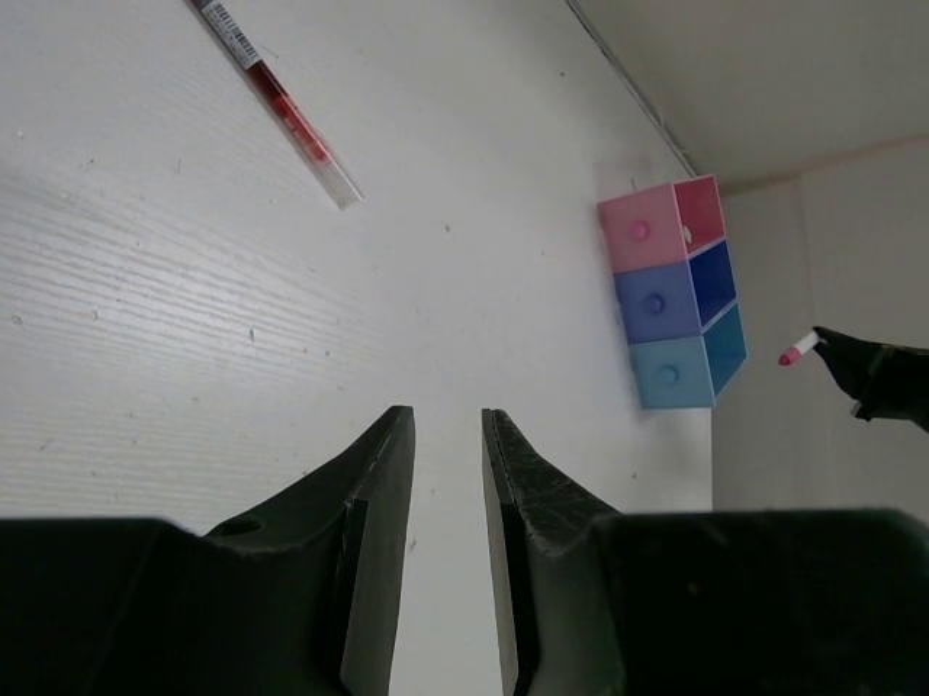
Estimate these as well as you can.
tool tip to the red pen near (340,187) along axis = 7 inches.
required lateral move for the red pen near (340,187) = Left.
